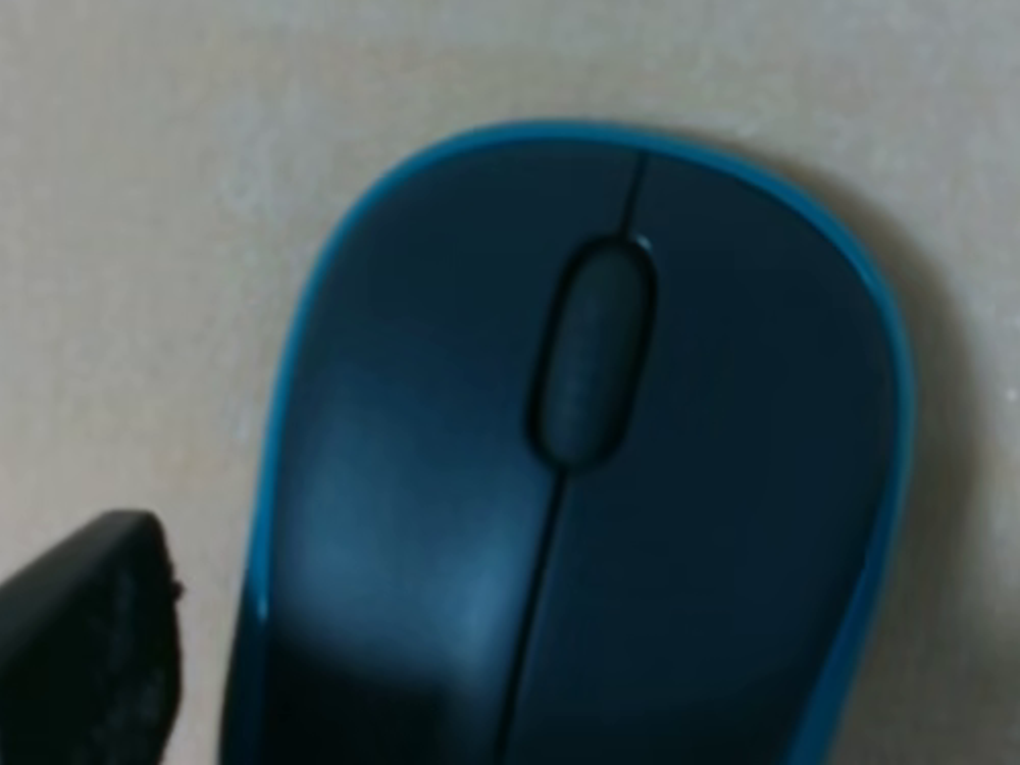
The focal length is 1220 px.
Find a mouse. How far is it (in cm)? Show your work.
Location: (588, 443)
Endpoints: (270, 423), (900, 513)
Span in pixels = √((900 − 270)² + (513 − 423)²) = 636 px
Actual span ≈ 6.2 cm
Distance from the camera = focal length × actual span ÷ span in pixels = 1220 × 6.2 ÷ 636 = 11.9 cm
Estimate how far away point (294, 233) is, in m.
0.147
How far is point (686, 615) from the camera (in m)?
0.110
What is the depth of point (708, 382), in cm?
11.4
